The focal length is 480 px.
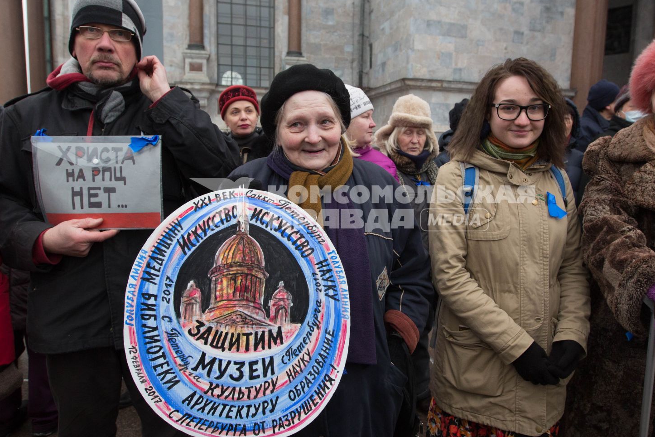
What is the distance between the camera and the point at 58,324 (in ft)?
6.07

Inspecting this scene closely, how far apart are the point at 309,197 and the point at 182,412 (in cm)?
74

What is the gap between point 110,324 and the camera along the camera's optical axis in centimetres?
187

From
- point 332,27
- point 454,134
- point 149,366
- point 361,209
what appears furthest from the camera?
point 332,27

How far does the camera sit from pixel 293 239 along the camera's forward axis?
57.8 inches

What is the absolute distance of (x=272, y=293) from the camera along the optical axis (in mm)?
1464

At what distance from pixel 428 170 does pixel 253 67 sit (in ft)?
36.4

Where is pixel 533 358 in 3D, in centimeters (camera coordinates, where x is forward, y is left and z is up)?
(179, -78, -53)

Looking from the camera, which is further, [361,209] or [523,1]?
[523,1]

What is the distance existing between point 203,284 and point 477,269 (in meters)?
1.10

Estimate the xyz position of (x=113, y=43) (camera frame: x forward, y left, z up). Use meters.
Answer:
(1.93, 0.83, 0.68)

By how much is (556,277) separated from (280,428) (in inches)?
49.6

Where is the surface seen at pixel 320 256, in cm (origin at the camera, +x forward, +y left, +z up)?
(147, 2, -12)

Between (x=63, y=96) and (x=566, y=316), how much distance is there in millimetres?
2166

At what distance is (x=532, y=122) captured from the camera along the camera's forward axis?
1880 millimetres

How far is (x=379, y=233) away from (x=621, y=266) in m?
0.85

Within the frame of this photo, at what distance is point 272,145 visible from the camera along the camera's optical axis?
12.6 feet

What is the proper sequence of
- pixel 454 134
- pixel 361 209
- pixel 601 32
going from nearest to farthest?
pixel 361 209 < pixel 454 134 < pixel 601 32

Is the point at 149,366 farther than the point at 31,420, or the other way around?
the point at 31,420

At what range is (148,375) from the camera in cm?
142

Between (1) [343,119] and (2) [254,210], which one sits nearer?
(2) [254,210]

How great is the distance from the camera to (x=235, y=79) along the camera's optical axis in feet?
44.3

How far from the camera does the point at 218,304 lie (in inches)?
56.9
